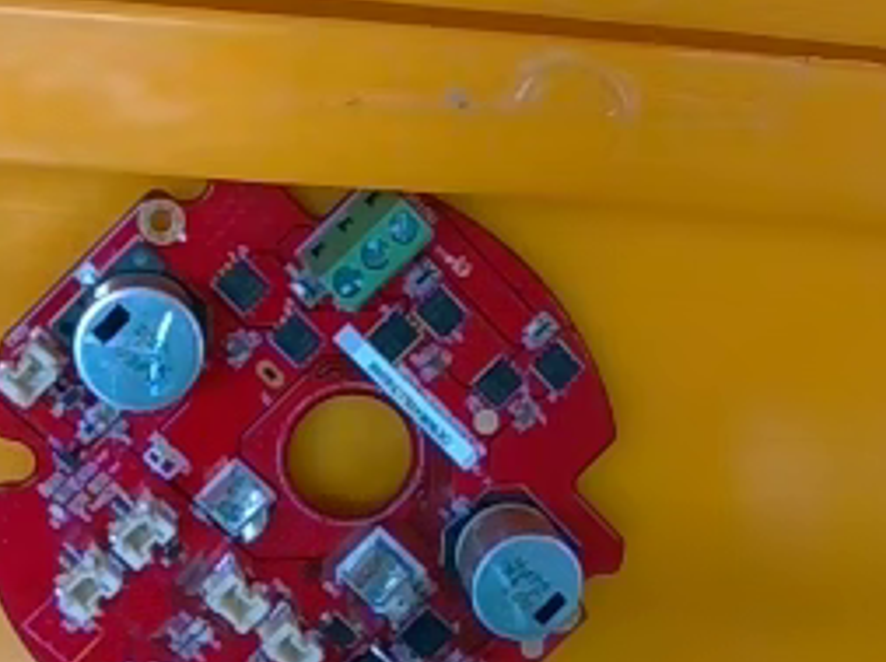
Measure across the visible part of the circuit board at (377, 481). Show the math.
Real size ≈ 8.1 cm
Endpoints: (19, 481), (576, 481)
Size in the image = 576 − 19 = 557 px
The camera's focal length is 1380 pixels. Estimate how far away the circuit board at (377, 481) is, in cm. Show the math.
Distance = focal length × real size / size in the image = 1380 × 8.1 / 557 = 20.1 cm
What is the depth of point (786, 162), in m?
0.13
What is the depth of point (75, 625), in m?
0.20
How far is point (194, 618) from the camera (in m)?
0.20
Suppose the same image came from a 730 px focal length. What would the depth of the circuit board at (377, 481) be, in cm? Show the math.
Distance = focal length × real size / size in the image = 730 × 8.1 / 557 = 10.6 cm
